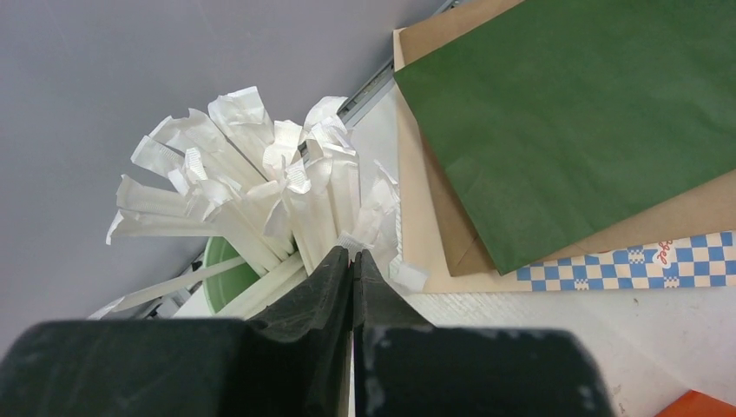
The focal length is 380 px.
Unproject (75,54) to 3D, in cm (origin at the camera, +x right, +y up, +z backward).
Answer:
(-14.2, 7.7, -18.1)

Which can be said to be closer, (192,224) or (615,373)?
(192,224)

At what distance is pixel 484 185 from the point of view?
320mm

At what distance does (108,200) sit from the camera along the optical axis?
0.27 metres

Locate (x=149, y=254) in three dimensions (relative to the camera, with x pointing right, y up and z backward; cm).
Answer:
(-20.6, -4.0, -35.6)

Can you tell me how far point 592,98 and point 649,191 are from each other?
0.09 m

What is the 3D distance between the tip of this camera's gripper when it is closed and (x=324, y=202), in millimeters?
27

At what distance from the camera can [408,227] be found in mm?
367

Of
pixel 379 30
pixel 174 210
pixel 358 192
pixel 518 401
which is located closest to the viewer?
pixel 518 401

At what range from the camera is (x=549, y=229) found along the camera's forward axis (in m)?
0.30

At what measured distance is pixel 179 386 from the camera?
30mm

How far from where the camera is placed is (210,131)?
17.0cm

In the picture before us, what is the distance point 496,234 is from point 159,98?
0.27m

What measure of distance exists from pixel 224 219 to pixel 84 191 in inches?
5.83

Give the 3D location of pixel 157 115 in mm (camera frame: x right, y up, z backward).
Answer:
(-137, 64, -245)

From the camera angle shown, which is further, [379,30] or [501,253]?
[379,30]

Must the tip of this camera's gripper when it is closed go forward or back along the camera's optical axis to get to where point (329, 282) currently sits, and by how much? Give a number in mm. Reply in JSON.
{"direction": "back", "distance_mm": 47}

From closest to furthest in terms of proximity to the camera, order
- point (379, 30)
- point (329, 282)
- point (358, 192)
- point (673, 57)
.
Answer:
point (329, 282) → point (358, 192) → point (673, 57) → point (379, 30)

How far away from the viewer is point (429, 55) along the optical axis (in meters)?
0.35

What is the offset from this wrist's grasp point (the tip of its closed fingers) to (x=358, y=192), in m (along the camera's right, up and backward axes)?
(0.002, 0.026, -0.010)

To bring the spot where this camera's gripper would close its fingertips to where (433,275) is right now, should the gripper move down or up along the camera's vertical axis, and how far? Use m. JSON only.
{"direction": "down", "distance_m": 0.042}

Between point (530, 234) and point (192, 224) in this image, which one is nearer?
point (192, 224)

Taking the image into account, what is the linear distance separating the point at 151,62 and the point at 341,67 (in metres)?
0.19

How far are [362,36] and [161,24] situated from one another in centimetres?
20.3

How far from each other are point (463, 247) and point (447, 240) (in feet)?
0.06

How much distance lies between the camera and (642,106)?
30.1cm

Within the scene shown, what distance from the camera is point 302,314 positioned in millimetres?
82
